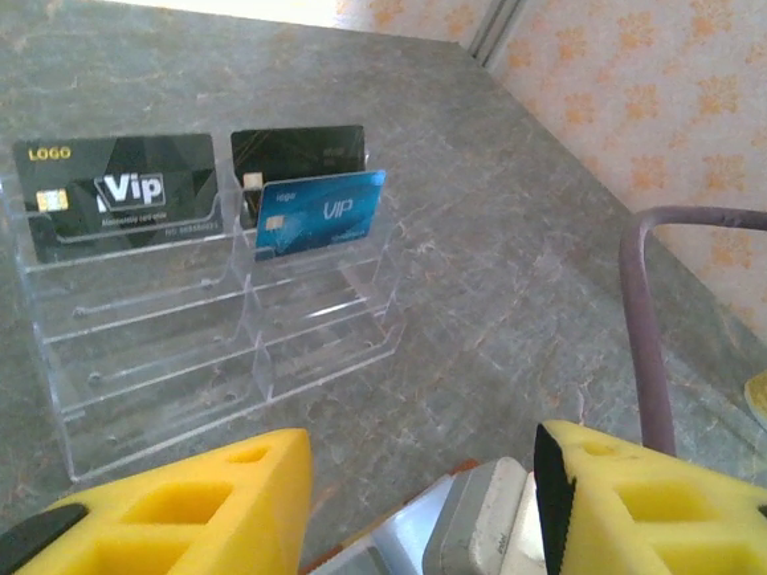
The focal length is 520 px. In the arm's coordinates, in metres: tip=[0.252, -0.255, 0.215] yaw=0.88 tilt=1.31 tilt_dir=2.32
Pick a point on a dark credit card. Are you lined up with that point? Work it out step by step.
Dark credit card: at (133, 191)
Going straight down, the gripper lands: below the image
Error right in the image ≈ -0.102 m
Error up in the image ≈ 0.155 m
Image right, in the arm's axes = (cos(yaw), sin(yaw)) = (cos(0.88), sin(0.88)) = (0.637, 0.771)
Image up, in the arm's axes = (-sin(yaw), cos(yaw)) = (-0.771, 0.637)
Move = error right × image right + error up × image up = -0.102 × (0.637, 0.771) + 0.155 × (-0.771, 0.637) = (-0.184, 0.020) m
New position = tip + move = (0.252, -0.255) + (-0.184, 0.020) = (0.068, -0.235) m
Distance to move = √((-0.184)² + 0.020²) = 0.185 m
Lined up (within 0.02 m)? 0.185 ≥ 0.02, so no
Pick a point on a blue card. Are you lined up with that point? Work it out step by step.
Blue card: at (306, 213)
Going straight down, the gripper lands: below the image
Error right in the image ≈ -0.019 m
Error up in the image ≈ 0.201 m
Image right, in the arm's axes = (cos(yaw), sin(yaw)) = (cos(0.88), sin(0.88)) = (0.637, 0.771)
Image up, in the arm's axes = (-sin(yaw), cos(yaw)) = (-0.771, 0.637)
Move = error right × image right + error up × image up = -0.019 × (0.637, 0.771) + 0.201 × (-0.771, 0.637) = (-0.167, 0.113) m
New position = tip + move = (0.252, -0.255) + (-0.167, 0.113) = (0.085, -0.142) m
Distance to move = √((-0.167)² + 0.113²) = 0.202 m
Lined up (within 0.02 m)? 0.202 ≥ 0.02, so no
